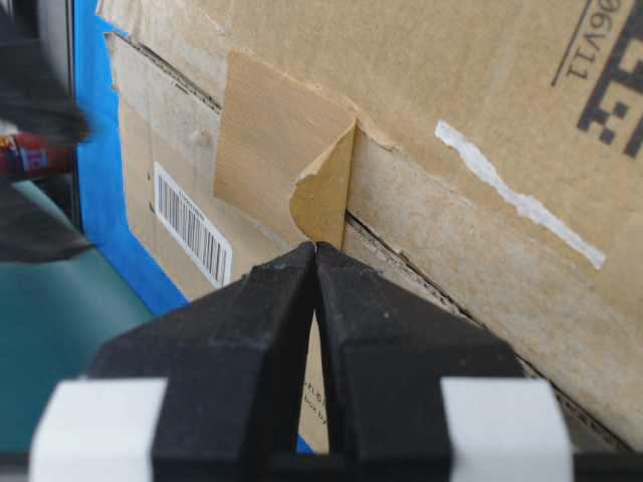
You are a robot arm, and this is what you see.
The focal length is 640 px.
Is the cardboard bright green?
No, it's brown.
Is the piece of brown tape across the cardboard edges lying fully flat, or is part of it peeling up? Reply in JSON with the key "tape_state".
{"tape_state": "partly peeling up"}
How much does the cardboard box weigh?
Can't tell from the photo.
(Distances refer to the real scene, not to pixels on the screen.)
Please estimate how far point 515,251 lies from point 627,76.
3.1 centimetres
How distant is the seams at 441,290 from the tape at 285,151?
5.2 centimetres
